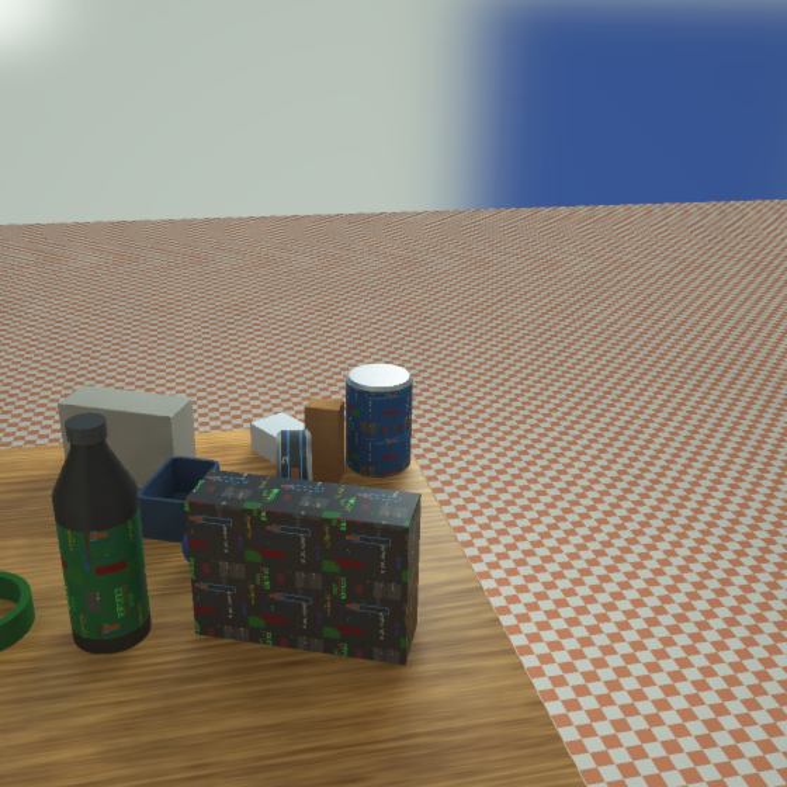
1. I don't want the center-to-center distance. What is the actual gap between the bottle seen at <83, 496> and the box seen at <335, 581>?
3.9 centimetres
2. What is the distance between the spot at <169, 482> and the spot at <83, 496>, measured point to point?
26.7 centimetres
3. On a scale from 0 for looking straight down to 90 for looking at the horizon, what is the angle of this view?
67°
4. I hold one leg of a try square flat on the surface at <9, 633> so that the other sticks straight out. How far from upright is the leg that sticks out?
90°
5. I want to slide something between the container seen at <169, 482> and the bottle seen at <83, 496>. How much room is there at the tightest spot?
10.5 centimetres
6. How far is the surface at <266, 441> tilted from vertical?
1°
